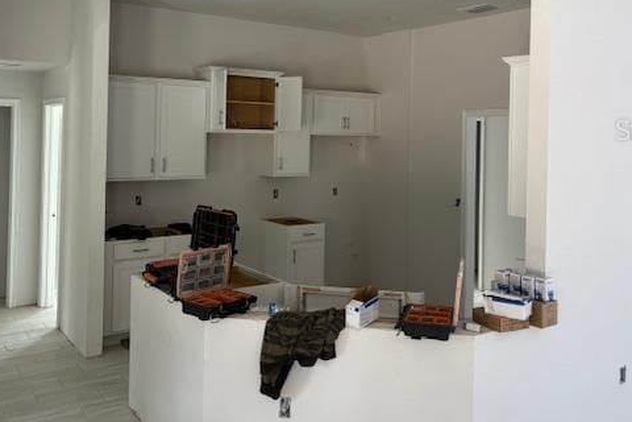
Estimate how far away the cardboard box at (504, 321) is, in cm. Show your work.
Endpoints: (472, 311), (528, 327)
True span ~ 28.4 cm
Apparent span = sqrt((528 - 472)**2 + (327 - 311)**2) = 58 px
Focal length ~ 640 px
Depth = focal length * true span / apparent span = 640 * 28.4 / 58 = 313.4 cm
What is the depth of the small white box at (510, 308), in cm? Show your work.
Endpoints: (483, 301), (531, 311)
True span ~ 24.3 cm
Apparent span = sqrt((531 - 483)**2 + (311 - 301)**2) = 49 px
Depth = focal length * true span / apparent span = 640 * 24.3 / 49 = 317.4 cm
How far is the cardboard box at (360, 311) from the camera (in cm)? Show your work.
Endpoints: (345, 313), (379, 313)
True span ~ 16.9 cm
Apparent span = 379 - 345 = 34 px
Depth = focal length * true span / apparent span = 640 * 16.9 / 34 = 318.1 cm
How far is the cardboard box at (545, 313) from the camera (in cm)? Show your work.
Endpoints: (529, 316), (557, 316)
True span ~ 14.0 cm
Apparent span = 557 - 529 = 28 px
Depth = focal length * true span / apparent span = 640 * 14.0 / 28 = 320.0 cm
